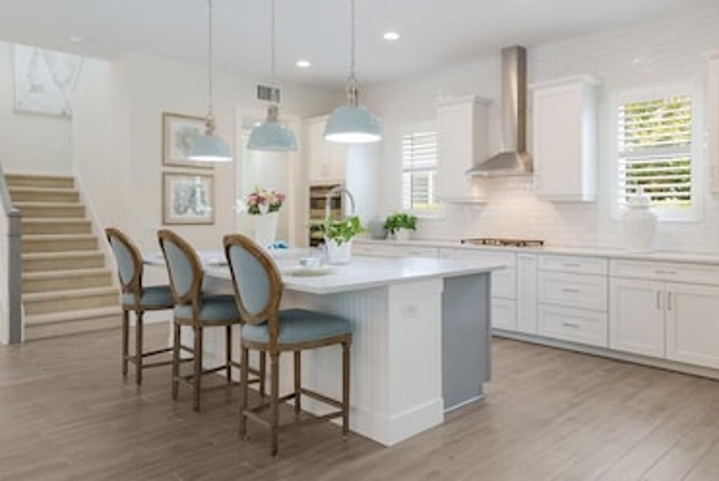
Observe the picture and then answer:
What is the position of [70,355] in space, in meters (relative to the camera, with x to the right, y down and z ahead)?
(-2.38, 0.95, 5.07)

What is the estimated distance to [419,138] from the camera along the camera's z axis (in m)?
6.92

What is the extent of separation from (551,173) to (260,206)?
2.80 meters

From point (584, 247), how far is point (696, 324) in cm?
141

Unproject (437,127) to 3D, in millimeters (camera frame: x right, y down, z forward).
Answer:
(912, -1307, 6396)

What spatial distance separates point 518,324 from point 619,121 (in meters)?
2.08

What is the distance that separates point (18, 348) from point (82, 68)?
4330 millimetres

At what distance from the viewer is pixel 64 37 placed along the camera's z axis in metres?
5.77

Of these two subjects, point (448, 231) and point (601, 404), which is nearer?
point (601, 404)

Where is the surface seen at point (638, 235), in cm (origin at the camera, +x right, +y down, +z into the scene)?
(238, -4, 461)

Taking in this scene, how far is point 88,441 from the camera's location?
3.23m

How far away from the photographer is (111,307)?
20.8ft

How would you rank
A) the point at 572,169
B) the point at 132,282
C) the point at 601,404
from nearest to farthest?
1. the point at 601,404
2. the point at 132,282
3. the point at 572,169

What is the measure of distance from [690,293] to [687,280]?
4.0 inches

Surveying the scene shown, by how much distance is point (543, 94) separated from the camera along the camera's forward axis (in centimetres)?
520

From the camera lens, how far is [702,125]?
439 cm

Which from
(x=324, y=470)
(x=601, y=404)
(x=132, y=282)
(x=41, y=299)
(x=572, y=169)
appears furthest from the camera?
(x=41, y=299)

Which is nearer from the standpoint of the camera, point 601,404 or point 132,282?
point 601,404

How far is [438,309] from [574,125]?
9.01ft

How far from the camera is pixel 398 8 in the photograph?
15.2 feet

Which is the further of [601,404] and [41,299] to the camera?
[41,299]

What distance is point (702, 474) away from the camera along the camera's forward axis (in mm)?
2551

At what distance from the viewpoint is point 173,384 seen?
3.87 m
